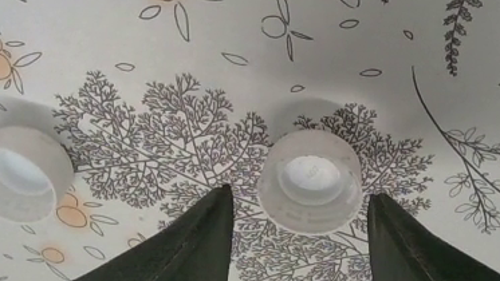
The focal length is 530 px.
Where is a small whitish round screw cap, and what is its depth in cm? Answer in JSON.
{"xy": [310, 185], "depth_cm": 16.5}
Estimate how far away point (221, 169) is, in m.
0.170
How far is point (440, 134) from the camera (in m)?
0.155
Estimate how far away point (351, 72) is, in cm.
14.7
